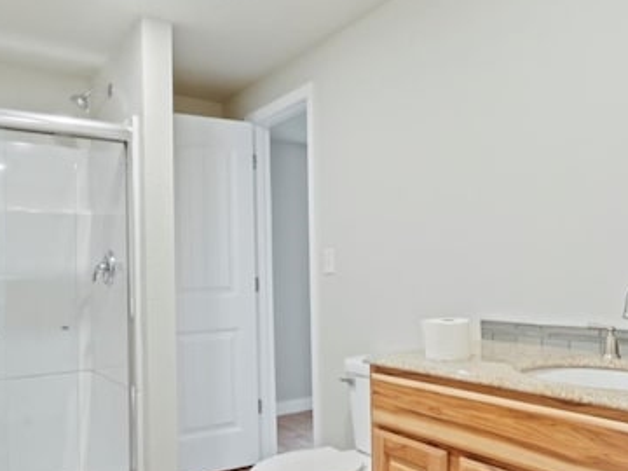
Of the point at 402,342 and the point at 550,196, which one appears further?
the point at 402,342

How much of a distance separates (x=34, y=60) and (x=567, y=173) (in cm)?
273

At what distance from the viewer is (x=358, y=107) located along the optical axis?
2.65m

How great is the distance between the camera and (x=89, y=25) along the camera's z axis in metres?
2.77

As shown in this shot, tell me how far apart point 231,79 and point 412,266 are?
5.85ft

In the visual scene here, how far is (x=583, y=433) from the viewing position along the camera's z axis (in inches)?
43.8

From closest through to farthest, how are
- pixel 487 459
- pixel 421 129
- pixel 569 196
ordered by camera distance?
pixel 487 459 < pixel 569 196 < pixel 421 129

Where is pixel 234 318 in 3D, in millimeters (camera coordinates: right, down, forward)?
(-455, 486, 3335)

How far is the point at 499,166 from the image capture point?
6.51ft

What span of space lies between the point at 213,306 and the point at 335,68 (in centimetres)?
145

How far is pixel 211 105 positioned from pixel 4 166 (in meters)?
1.39

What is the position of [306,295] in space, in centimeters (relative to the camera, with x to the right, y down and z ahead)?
(-6, 51, 479)

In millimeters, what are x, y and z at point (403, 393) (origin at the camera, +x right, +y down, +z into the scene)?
(252, 442, 1568)

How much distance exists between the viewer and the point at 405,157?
238cm

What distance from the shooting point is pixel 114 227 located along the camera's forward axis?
2874 mm

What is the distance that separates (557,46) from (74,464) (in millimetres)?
2875

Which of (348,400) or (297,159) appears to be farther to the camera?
(297,159)

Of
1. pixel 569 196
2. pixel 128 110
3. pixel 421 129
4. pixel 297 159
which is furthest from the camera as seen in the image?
pixel 297 159

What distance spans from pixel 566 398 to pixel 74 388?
8.73 feet

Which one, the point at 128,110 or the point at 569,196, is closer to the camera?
the point at 569,196

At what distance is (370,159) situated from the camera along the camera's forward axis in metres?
2.57

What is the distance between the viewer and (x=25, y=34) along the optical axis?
2842 mm

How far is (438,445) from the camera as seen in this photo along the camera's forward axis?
4.77ft
